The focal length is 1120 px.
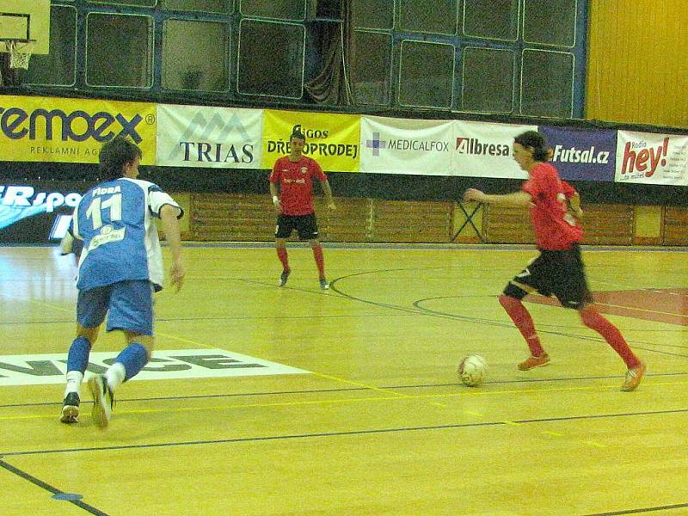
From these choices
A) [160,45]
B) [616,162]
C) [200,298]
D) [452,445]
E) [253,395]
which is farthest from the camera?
[616,162]

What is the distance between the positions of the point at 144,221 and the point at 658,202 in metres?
24.3

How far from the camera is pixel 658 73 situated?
29.2m

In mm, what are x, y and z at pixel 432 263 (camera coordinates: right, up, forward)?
(1608, -102, 20375)

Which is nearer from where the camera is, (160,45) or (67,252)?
(67,252)

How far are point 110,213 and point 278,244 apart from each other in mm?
9060

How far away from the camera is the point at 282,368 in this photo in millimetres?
8406

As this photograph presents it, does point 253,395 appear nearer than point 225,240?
Yes

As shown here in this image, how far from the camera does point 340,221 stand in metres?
25.2

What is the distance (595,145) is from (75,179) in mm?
12660

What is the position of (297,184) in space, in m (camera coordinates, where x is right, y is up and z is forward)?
(-0.63, 1.00, 15.23)

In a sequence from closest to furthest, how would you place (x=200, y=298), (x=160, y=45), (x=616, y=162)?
1. (x=200, y=298)
2. (x=160, y=45)
3. (x=616, y=162)

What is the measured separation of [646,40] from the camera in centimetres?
2898

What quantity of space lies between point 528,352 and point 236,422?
13.2 ft

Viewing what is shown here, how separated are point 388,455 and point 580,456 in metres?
1.00

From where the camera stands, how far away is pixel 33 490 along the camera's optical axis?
4.71 meters

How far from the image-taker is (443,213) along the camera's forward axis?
26.4 m

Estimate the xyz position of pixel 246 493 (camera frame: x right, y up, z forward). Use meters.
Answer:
(-0.42, -1.01, 4.81)

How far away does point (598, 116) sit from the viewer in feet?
93.1

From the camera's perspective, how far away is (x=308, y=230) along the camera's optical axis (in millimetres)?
15164

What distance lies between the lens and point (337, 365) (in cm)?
867

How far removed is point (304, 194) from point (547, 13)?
49.1 ft

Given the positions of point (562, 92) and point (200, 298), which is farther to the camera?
point (562, 92)
